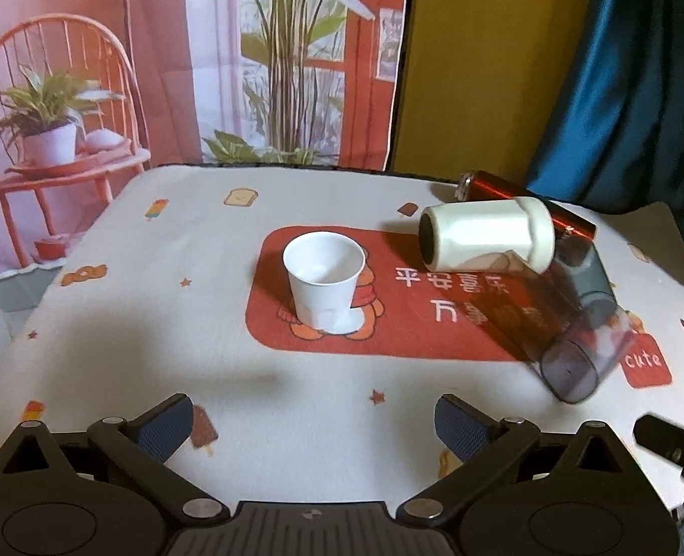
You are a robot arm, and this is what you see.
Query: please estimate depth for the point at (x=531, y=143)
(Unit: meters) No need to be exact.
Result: 0.55 meters
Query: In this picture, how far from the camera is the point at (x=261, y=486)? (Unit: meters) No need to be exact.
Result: 0.22 meters
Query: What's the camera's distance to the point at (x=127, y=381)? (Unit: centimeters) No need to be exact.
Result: 26 centimeters
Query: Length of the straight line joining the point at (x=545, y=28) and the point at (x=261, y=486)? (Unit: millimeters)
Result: 677 millimeters
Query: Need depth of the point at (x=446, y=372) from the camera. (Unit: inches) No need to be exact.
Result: 12 inches
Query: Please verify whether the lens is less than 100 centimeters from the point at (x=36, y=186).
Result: yes
